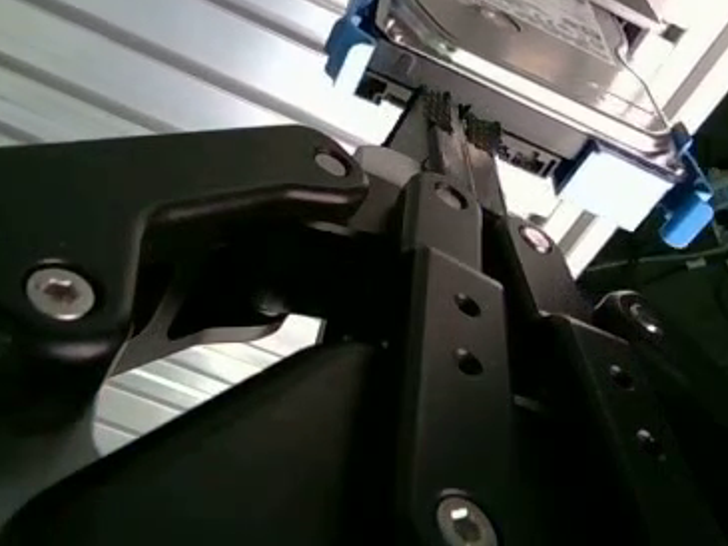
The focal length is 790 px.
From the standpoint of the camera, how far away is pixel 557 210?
0.417 meters

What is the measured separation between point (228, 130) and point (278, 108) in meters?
0.291

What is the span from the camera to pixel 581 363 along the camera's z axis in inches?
3.73

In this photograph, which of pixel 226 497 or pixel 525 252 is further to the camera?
pixel 525 252

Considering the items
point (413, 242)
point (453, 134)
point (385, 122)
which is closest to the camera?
point (413, 242)

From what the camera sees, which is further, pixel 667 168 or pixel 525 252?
pixel 667 168

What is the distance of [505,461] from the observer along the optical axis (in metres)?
0.075

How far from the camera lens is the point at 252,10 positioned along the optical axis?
359 millimetres

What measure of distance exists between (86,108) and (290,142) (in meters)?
0.321

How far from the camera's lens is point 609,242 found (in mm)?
1408

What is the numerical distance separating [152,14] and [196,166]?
298mm

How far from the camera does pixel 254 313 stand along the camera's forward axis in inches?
4.25

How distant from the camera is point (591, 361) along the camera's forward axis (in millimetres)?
95

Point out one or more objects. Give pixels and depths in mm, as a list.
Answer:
- disk [525, 22]: 242 mm

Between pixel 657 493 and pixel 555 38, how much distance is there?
0.192m

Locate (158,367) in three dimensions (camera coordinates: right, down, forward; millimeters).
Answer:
(-131, 59, 517)

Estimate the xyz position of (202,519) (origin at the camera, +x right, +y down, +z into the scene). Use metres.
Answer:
(-0.013, 0.019, 0.065)

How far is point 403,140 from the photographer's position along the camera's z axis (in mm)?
150
